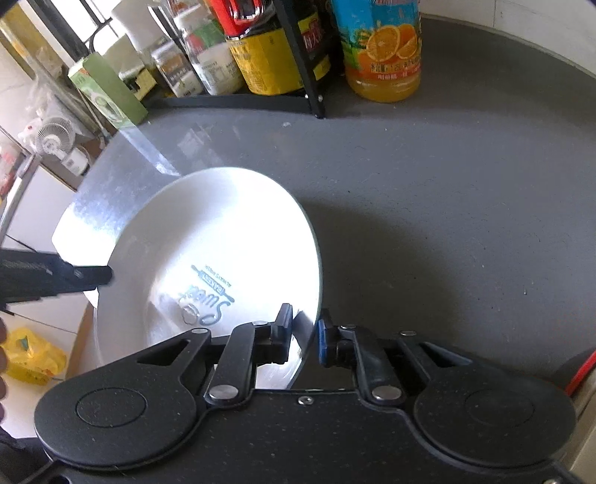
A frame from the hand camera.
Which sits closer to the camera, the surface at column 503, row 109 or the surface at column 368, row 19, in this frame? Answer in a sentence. The surface at column 368, row 19 is in front.
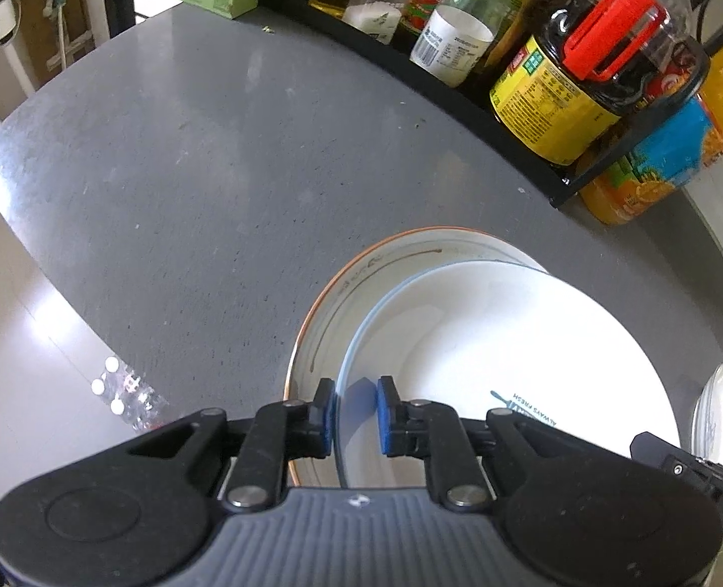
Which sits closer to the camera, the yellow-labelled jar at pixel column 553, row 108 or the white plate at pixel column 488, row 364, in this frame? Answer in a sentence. The white plate is in front.
